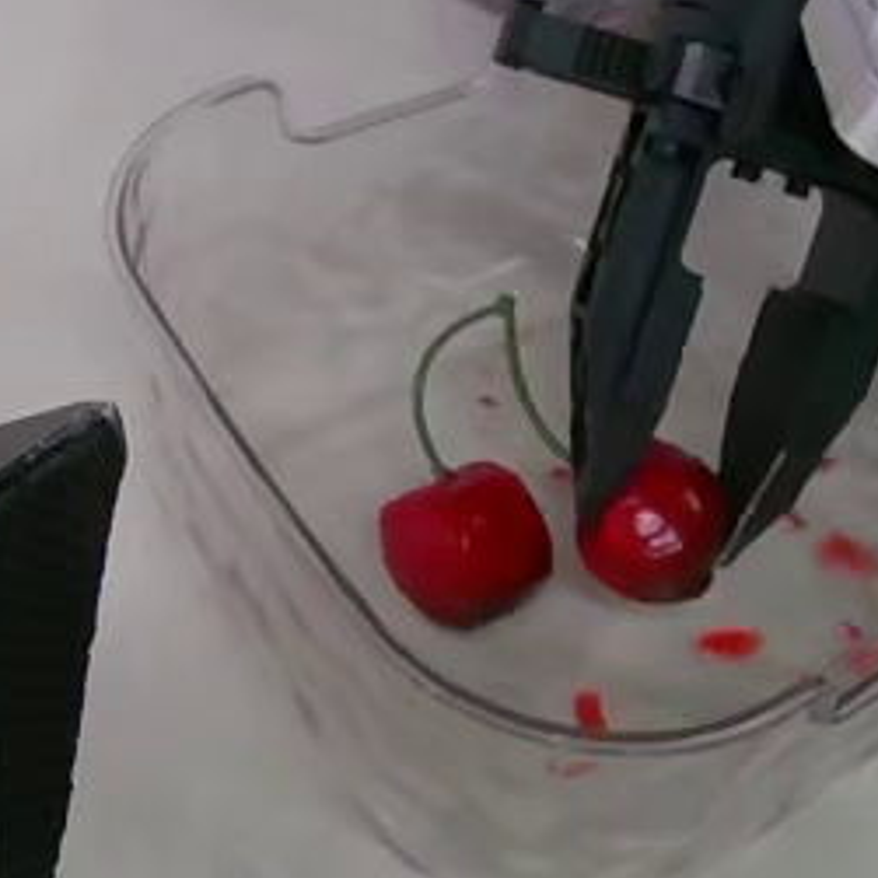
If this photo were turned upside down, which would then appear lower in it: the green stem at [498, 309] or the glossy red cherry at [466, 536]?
the green stem
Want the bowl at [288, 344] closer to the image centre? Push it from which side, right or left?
left
